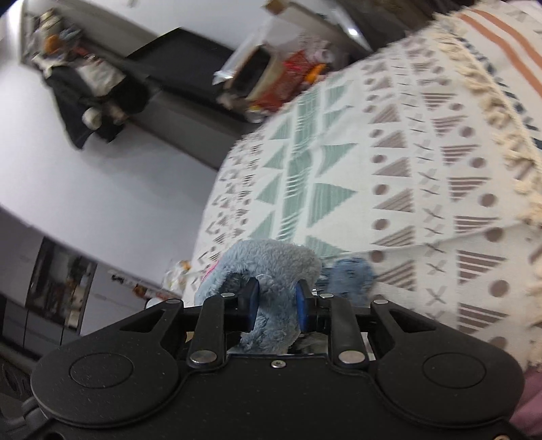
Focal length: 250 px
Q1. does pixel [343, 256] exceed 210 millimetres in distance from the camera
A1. yes

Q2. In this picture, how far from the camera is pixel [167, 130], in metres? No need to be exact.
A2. about 1.48 metres

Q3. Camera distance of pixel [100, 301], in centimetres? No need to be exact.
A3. about 200 centimetres

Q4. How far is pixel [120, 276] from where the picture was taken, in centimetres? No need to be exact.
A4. about 148 centimetres

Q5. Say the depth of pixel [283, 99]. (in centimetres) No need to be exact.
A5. about 59 centimetres

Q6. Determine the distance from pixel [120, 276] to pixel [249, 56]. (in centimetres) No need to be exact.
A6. about 161 centimetres

